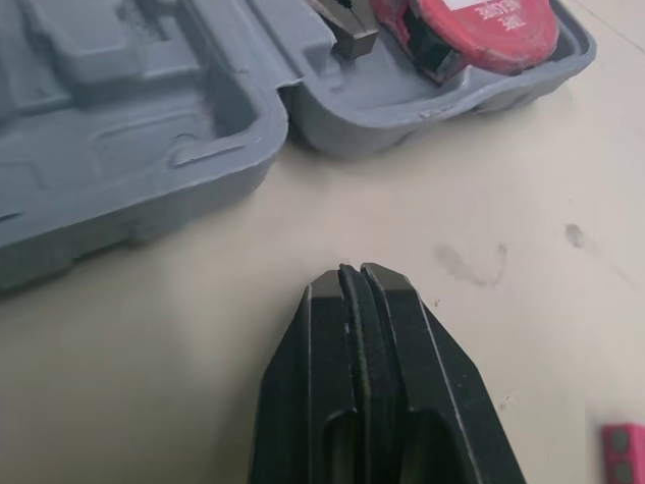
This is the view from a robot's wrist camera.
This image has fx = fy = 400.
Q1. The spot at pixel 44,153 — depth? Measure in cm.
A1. 8.8 cm

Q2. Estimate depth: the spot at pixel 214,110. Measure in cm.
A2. 10.8 cm

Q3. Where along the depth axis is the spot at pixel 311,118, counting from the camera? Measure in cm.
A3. 10.5 cm

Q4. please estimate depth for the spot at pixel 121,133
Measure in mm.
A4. 96 mm

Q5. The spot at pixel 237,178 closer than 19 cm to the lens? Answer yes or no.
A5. Yes

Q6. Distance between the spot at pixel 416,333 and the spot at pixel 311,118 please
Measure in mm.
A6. 63 mm

